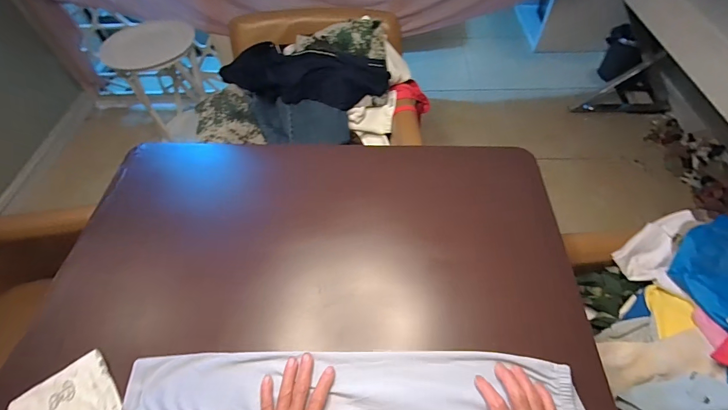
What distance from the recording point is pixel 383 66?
44.77 inches

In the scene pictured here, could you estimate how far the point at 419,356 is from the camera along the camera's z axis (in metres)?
0.567

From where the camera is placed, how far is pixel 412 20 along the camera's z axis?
224.1 cm

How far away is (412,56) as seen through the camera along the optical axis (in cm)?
236.0

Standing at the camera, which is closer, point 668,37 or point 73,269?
point 73,269

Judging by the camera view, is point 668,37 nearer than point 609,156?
Yes

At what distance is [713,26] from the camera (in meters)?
1.137

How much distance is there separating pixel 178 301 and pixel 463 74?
7.525ft

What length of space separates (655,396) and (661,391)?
0.015 metres

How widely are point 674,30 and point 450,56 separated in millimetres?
1301

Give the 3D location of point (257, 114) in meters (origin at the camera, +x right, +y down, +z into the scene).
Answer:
(-0.368, -0.313, 1.223)

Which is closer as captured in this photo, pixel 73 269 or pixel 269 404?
pixel 269 404

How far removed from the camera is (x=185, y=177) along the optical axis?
0.866 metres

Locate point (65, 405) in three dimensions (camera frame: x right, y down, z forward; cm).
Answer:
(-46.0, 30.8, 54.6)

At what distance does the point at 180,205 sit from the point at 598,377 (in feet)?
2.971

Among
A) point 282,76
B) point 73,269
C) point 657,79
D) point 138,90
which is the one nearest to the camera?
point 73,269

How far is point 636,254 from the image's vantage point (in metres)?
0.833

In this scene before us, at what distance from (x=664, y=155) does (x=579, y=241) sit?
4.288ft

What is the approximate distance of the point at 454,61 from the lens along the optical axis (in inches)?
96.05

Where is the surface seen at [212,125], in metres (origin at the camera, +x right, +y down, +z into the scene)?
(-0.484, -0.254, 1.132)

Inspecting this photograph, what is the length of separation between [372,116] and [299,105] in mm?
241

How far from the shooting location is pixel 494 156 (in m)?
0.754

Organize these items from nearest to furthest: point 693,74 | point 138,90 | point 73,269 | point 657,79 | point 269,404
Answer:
1. point 269,404
2. point 73,269
3. point 693,74
4. point 138,90
5. point 657,79
